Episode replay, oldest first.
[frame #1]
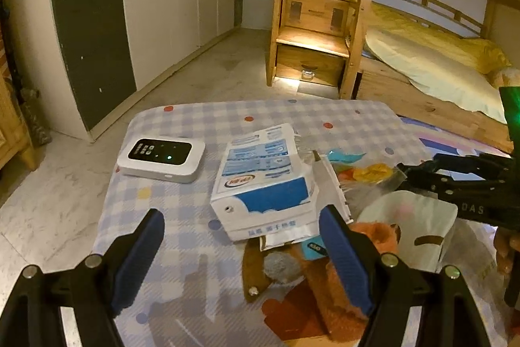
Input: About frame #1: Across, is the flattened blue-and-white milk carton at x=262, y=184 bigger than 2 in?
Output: yes
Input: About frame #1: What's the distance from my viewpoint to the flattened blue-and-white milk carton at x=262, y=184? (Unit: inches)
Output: 6.0 in
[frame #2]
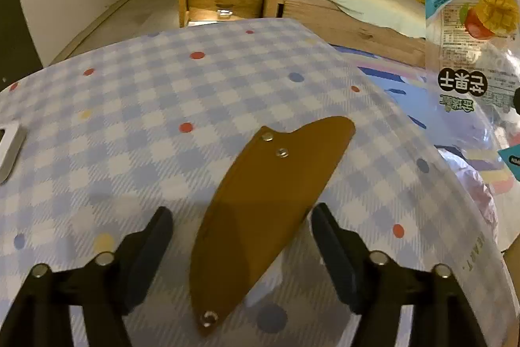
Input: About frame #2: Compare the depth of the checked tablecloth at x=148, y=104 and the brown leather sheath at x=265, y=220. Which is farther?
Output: the checked tablecloth
